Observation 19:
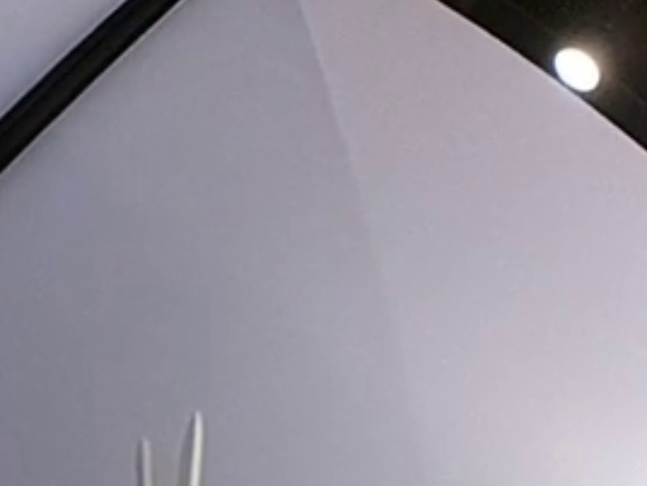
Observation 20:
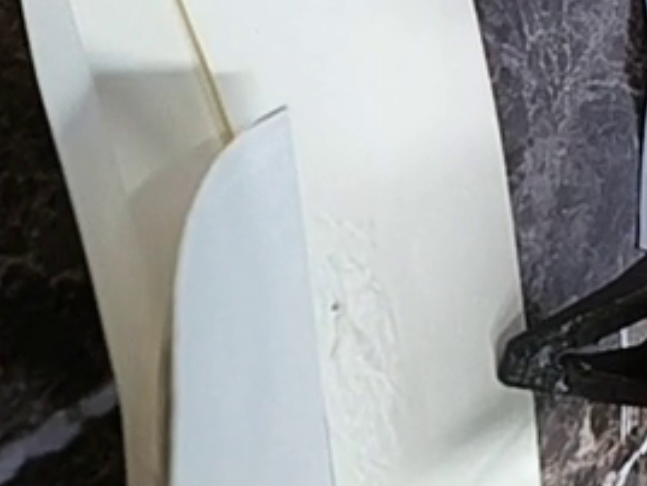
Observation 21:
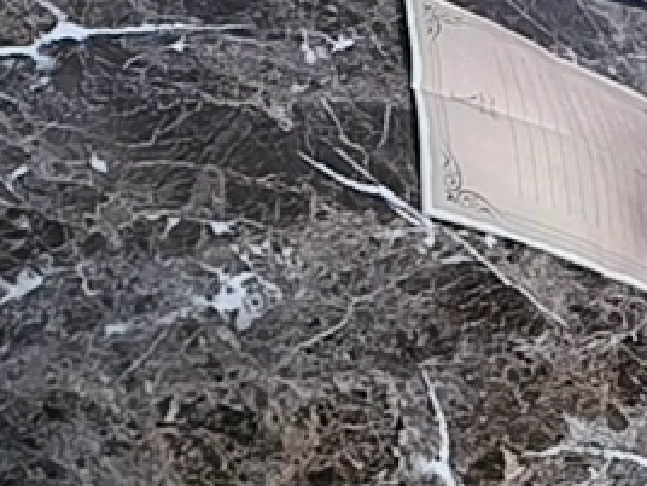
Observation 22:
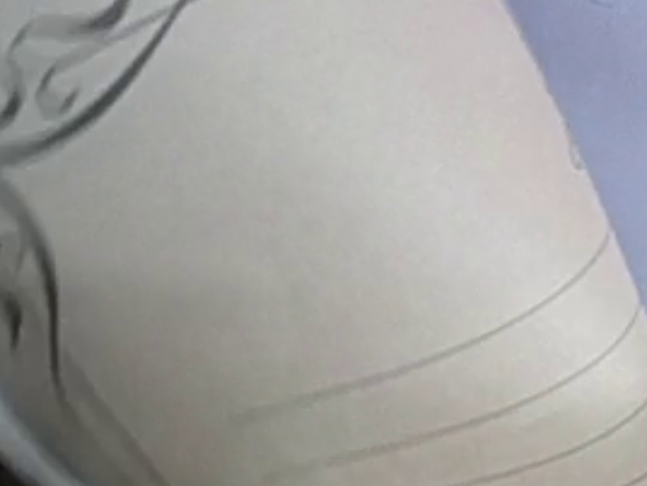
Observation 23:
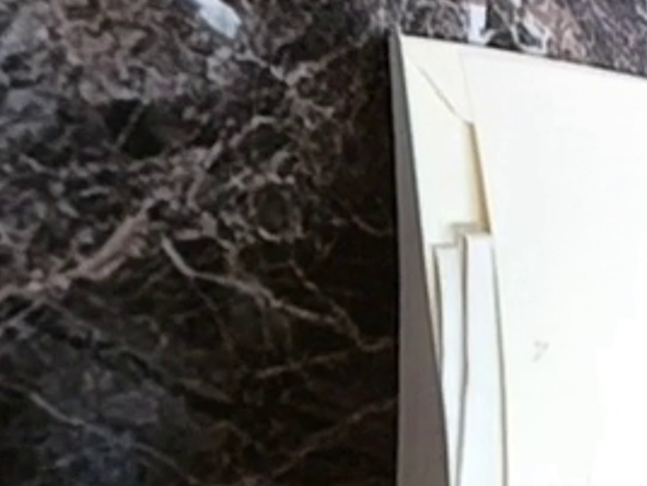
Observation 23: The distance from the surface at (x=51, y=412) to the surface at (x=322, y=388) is 4.6 centimetres.
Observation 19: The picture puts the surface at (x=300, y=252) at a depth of 77.8 centimetres.
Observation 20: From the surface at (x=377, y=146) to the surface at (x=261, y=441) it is 6.8 centimetres.
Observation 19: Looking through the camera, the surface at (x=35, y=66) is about 79.3 centimetres away.
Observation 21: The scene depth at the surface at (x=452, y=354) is 39.3 centimetres.
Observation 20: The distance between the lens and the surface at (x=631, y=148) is 27.8 centimetres.
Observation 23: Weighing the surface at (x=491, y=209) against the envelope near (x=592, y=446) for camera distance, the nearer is the surface at (x=491, y=209).
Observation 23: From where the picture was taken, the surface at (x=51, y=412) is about 10.5 centimetres away.
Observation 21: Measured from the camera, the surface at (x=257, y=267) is 36.8 centimetres away.
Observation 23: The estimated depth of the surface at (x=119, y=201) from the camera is 11.1 centimetres.
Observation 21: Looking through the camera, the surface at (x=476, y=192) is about 45.6 centimetres away.
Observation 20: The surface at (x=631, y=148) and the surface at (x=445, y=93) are 11.8 centimetres apart.
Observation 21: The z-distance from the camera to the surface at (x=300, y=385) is 34.6 centimetres.
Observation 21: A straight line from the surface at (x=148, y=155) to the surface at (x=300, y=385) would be 12.6 centimetres long.
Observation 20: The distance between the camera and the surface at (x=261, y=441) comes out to 13.4 centimetres.
